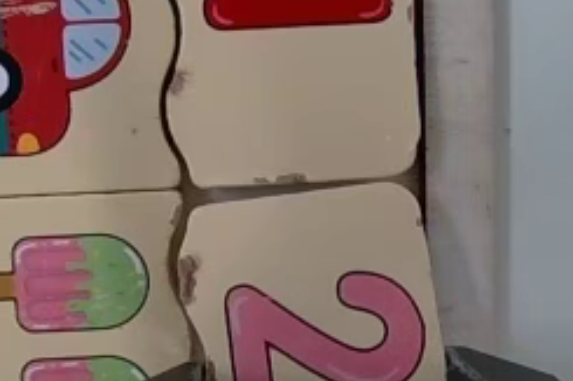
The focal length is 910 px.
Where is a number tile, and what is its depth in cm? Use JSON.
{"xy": [314, 316], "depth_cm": 9.7}
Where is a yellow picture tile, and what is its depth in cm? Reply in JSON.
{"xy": [50, 31], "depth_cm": 9.9}
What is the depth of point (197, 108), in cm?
10.0
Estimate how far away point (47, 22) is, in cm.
9.8
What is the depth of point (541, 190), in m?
0.108
